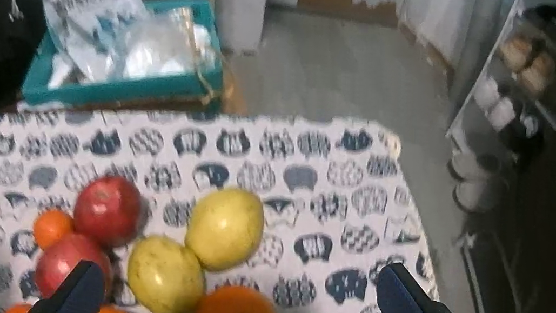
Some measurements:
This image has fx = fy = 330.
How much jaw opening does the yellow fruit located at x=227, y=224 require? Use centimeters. 6.4 centimeters
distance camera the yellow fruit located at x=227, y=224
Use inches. 11.0 inches
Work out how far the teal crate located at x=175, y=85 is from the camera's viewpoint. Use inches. 20.4 inches
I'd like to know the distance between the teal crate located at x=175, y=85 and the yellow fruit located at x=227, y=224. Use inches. 12.4 inches
